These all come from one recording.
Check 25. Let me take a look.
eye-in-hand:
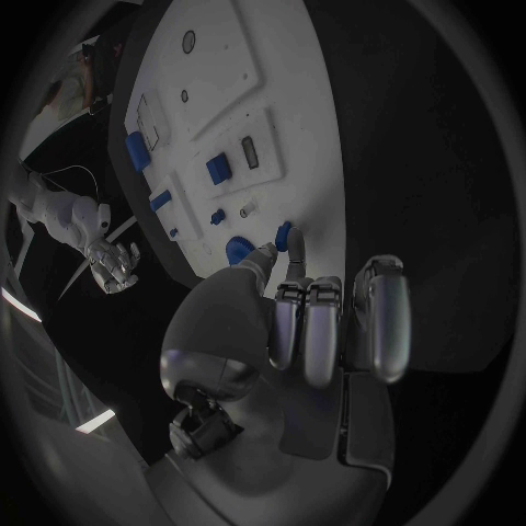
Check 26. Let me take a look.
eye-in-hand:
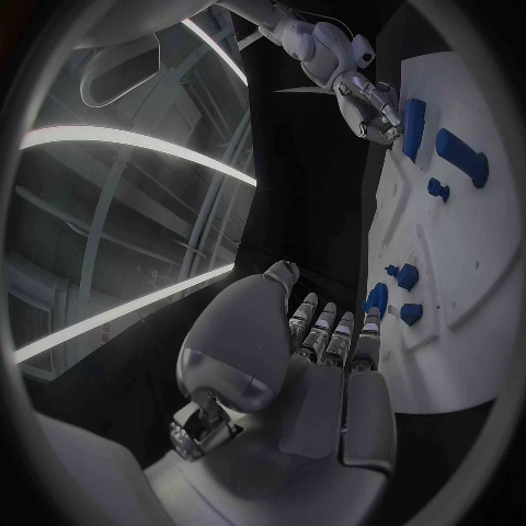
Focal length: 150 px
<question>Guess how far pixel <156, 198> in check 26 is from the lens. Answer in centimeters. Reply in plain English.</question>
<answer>174.9 cm from the camera.</answer>
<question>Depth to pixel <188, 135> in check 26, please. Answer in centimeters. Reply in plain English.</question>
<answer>194.2 cm from the camera.</answer>
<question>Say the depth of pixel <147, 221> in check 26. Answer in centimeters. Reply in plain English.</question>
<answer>Roughly 173.3 cm from the viewpoint.</answer>
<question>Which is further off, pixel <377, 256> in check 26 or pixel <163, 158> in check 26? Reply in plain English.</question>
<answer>I'd go with pixel <163, 158> in check 26.</answer>
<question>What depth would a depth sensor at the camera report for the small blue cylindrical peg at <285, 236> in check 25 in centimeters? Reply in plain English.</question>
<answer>12.7 cm or so.</answer>
